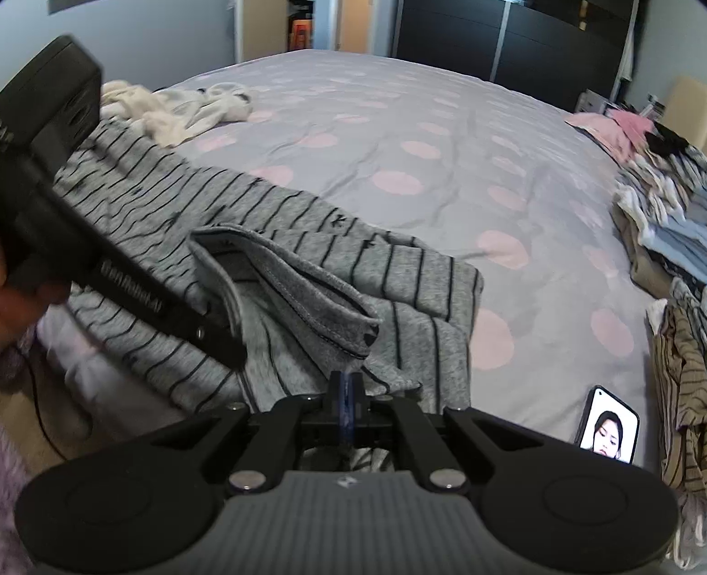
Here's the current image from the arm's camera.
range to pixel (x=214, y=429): 7cm
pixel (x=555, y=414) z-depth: 23cm
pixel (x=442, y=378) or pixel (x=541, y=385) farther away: pixel (x=541, y=385)
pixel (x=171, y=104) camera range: 55cm
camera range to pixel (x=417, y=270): 27cm
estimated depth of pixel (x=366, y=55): 136cm
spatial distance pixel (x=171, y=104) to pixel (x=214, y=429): 71cm
